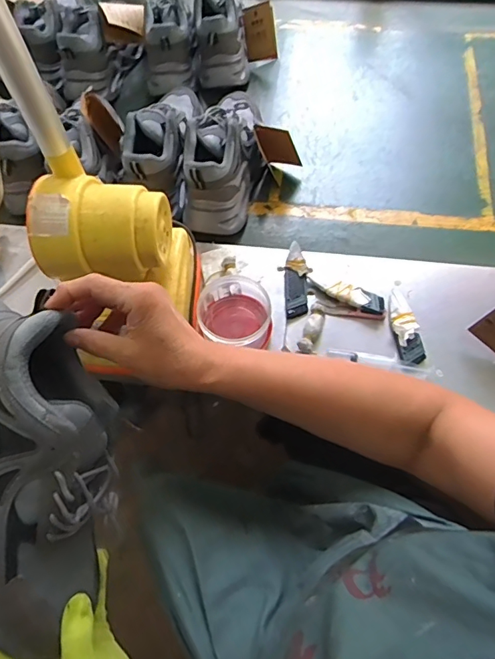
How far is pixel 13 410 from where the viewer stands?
0.36 metres

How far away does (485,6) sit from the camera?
1.10 metres

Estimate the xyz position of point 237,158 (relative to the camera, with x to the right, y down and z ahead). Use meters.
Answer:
(-0.017, -0.279, 0.758)

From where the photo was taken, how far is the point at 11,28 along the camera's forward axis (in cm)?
42.2

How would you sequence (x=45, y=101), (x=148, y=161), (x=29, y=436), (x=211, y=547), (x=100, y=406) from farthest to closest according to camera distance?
(x=148, y=161), (x=211, y=547), (x=45, y=101), (x=100, y=406), (x=29, y=436)

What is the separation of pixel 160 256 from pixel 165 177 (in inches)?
9.91

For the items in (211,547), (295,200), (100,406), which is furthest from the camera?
(295,200)

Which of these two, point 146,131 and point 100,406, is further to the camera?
point 146,131

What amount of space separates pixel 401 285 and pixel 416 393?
32.2 centimetres

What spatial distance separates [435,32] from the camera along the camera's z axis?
109.4 centimetres

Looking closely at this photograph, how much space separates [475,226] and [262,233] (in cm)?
36.1

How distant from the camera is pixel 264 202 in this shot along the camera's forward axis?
0.83 meters

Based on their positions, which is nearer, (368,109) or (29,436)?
(29,436)

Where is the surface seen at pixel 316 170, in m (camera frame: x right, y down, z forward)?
(0.129, -0.297, 0.869)

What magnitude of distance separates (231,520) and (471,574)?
467mm

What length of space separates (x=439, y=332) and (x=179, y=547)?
18.70 inches

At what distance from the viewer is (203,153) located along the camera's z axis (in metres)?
0.75

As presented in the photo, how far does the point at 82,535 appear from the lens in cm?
42.2

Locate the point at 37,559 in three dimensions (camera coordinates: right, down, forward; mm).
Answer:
(-167, 184, 372)

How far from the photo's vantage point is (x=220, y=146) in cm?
75.6

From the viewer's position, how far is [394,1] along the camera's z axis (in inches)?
44.54

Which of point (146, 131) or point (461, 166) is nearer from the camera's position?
point (146, 131)

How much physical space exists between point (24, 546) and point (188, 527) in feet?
1.08
